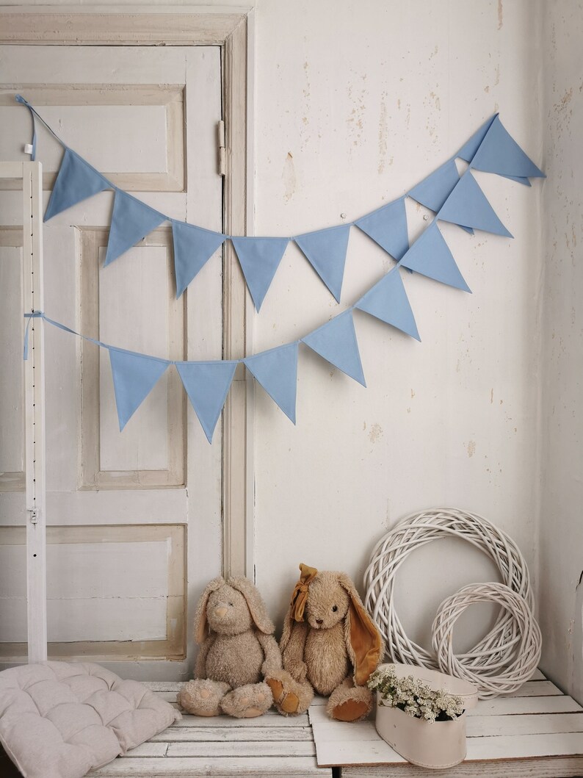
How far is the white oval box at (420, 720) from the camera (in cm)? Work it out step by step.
Edges: (370, 688), (476, 688)
Real size: about 24.3 cm
Size in the image = 476 - 370 = 106 px
Focal length: about 590 px
Distance = focal length * real size / size in the image = 590 * 24.3 / 106 = 135.3 cm
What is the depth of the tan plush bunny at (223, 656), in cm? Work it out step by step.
Edges: (244, 578), (214, 716)
Real size: about 39.1 cm
Size in the image = sqrt((244 - 214)^2 + (716 - 578)^2) = 141 px
Distance = focal length * real size / size in the image = 590 * 39.1 / 141 = 163.6 cm
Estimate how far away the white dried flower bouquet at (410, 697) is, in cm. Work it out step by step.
Edges: (370, 675), (459, 717)
Real size: about 22.8 cm
Size in the image = sqrt((459 - 370)^2 + (717 - 675)^2) = 98 px
Distance = focal length * real size / size in the image = 590 * 22.8 / 98 = 137.3 cm
